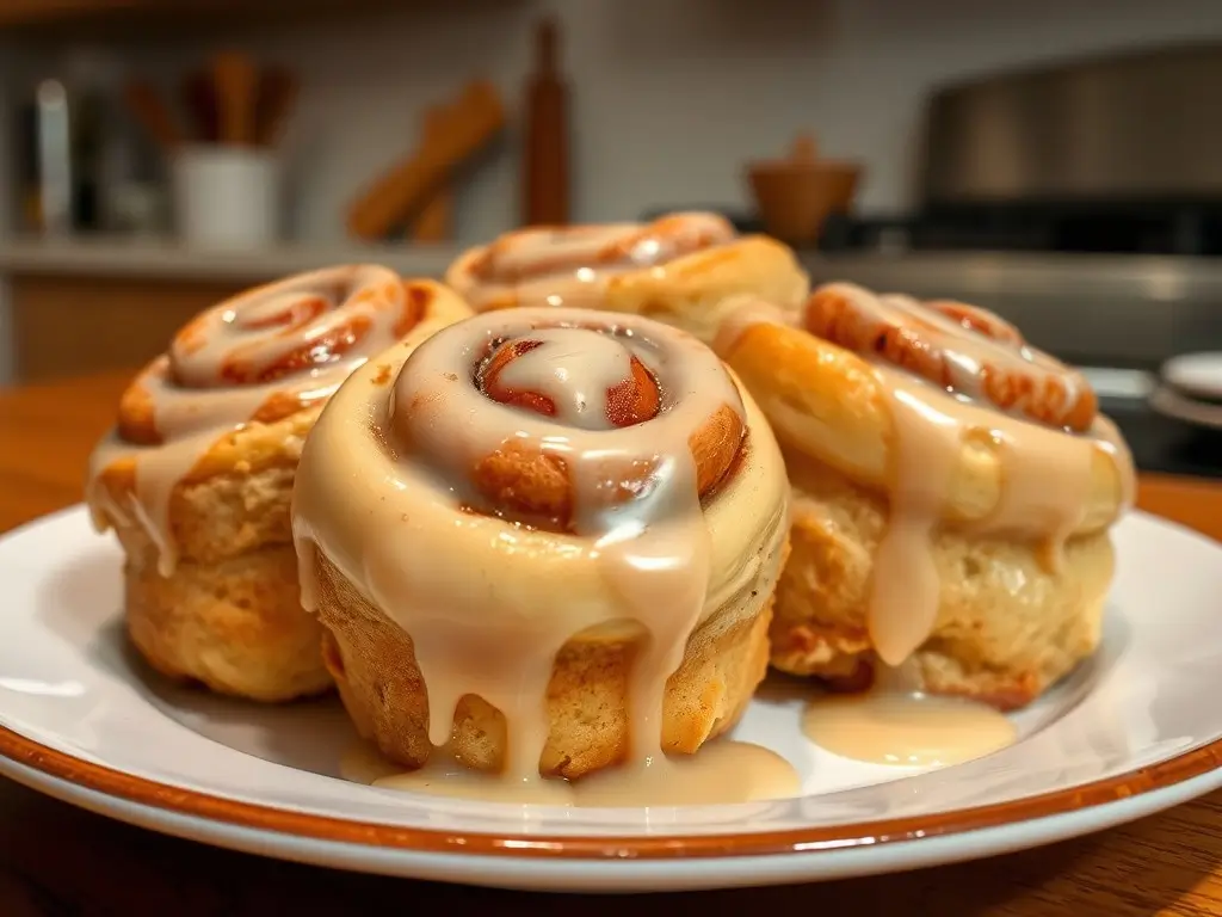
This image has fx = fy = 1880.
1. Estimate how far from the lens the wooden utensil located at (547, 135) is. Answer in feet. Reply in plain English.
The wooden utensil located at (547, 135) lies at roughly 6.3 ft from the camera.
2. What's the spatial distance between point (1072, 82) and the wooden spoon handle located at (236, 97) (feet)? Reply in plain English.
The real-world distance between point (1072, 82) and the wooden spoon handle located at (236, 97) is approximately 2.9 ft.
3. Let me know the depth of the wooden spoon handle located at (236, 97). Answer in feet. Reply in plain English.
From the lens, the wooden spoon handle located at (236, 97) is about 6.7 ft away.
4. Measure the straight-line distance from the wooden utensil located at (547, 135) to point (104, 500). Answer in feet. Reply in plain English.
Measured in 3D, the distance from the wooden utensil located at (547, 135) to point (104, 500) is 3.3 ft.
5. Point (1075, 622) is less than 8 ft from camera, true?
yes
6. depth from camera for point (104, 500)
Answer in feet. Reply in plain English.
The distance between the lens and point (104, 500) is 3.3 ft.
